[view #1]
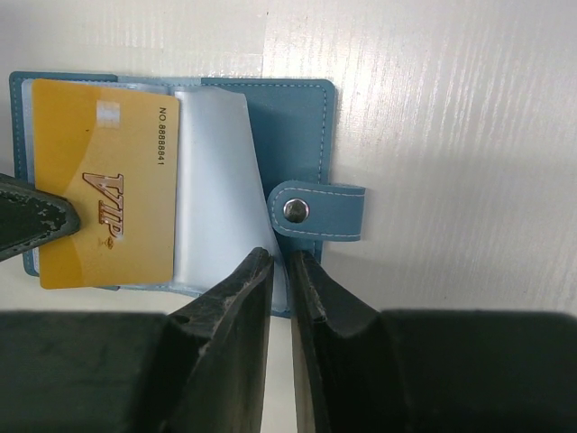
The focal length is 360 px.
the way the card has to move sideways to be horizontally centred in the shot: right.
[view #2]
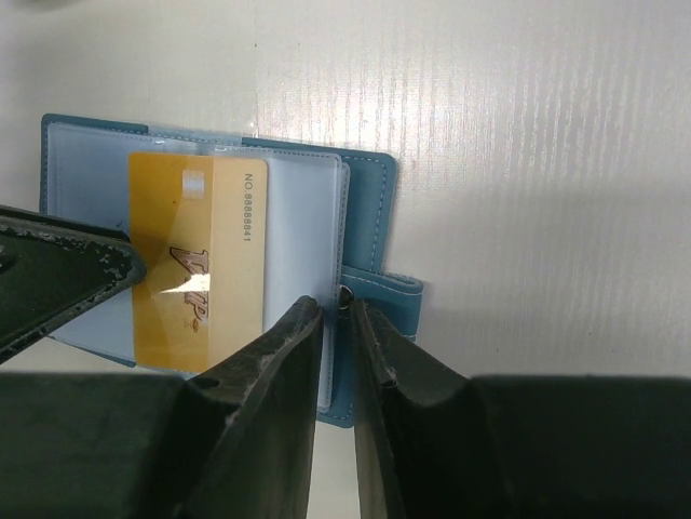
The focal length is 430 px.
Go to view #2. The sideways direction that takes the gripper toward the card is left.
